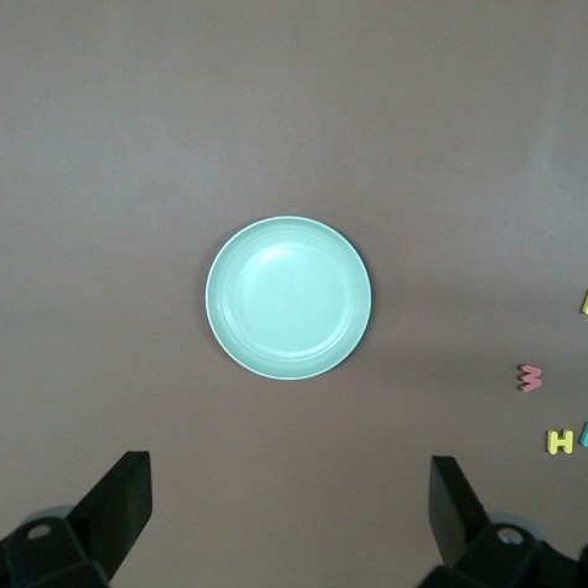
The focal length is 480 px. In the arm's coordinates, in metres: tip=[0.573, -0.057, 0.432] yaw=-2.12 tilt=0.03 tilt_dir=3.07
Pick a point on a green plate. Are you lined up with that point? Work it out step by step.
Green plate: pixel (289, 298)
Going straight down, the gripper lands at: (308, 309)
Error right in the picture ≈ -0.023 m
Error up in the picture ≈ 0.015 m
Picture right, in the arm's axes = (cos(yaw), sin(yaw)) = (cos(-2.12), sin(-2.12)) = (-0.522, -0.853)
Picture up, in the arm's axes = (-sin(yaw), cos(yaw)) = (0.853, -0.522)
Move = error right × picture right + error up × picture up = -0.023 × (-0.522, -0.853) + 0.015 × (0.853, -0.522) = (0.025, 0.012) m
New position = tip + move = (0.573, -0.057) + (0.025, 0.012) = (0.598, -0.045) m
Distance to move = √(0.025² + 0.012²) = 0.028 m
Lined up (within 0.02 m)? 0.028 ≥ 0.02, so no
